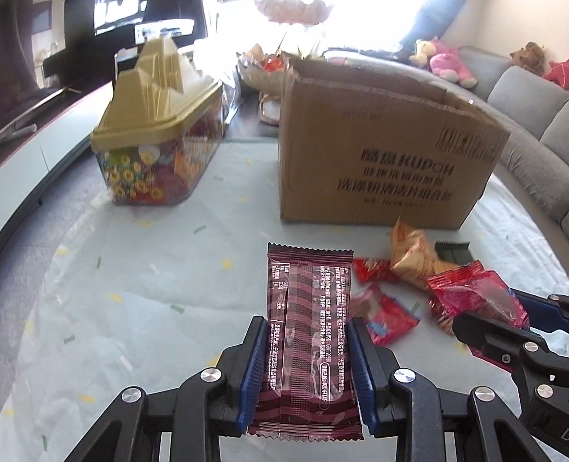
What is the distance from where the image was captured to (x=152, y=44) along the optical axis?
24.8cm

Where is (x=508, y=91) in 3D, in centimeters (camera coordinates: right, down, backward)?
(157.1, -108.0, -128.7)

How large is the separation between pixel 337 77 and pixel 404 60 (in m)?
2.15

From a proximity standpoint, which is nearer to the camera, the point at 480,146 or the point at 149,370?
the point at 149,370

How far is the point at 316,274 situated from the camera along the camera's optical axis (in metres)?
0.13

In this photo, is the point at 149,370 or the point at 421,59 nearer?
the point at 149,370

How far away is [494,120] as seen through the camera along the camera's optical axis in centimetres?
22.2

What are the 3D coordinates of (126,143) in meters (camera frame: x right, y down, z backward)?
(-0.167, -0.095, -0.245)

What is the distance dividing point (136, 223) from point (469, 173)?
0.37 meters

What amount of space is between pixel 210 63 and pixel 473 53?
2595 mm

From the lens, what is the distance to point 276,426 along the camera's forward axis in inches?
3.65

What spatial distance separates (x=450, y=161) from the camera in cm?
23.0

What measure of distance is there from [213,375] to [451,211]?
305 millimetres

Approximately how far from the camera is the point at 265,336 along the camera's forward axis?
4.49 inches

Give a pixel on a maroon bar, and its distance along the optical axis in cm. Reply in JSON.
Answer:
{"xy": [305, 344], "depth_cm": 11.1}

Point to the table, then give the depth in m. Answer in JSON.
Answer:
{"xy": [132, 308], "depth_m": 0.203}

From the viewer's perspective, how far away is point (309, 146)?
0.739ft

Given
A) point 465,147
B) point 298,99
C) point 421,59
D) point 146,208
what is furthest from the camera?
point 421,59

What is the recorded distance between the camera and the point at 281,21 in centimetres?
47.1
